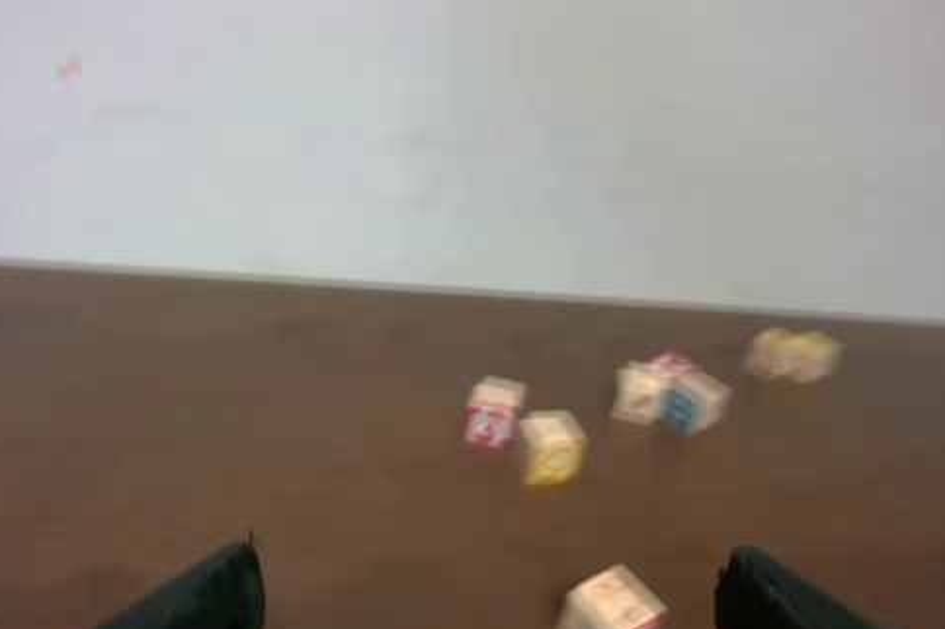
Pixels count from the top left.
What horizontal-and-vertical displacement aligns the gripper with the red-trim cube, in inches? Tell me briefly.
2.0 in right and 6.0 in down.
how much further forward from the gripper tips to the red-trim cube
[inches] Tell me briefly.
4.9 in from the fingertips.
